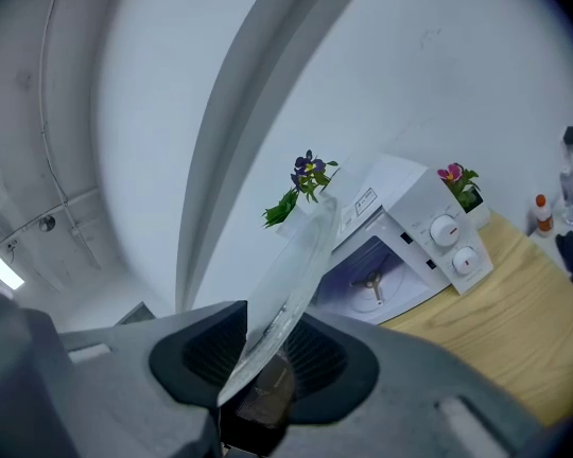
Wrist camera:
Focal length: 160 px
<question>Where along the depth axis is pixel (226, 246), counting from the camera?</question>
<answer>87.7 centimeters.</answer>
<question>Please tell me the depth of pixel (237, 287) as seen from the camera.</question>
<answer>105.6 centimeters.</answer>
<question>How far does the camera sit from pixel (287, 219)?</question>
<answer>43.6 centimeters.</answer>
<question>Estimate the distance from the camera to pixel (238, 90).</question>
<answer>42.6 centimeters.</answer>
<question>Identify the one closer to the camera: pixel (309, 158) or pixel (293, 82).</question>
<answer>Pixel (309, 158).</answer>
<question>distance from camera to pixel (377, 183)?</question>
<answer>28.1 centimeters.</answer>
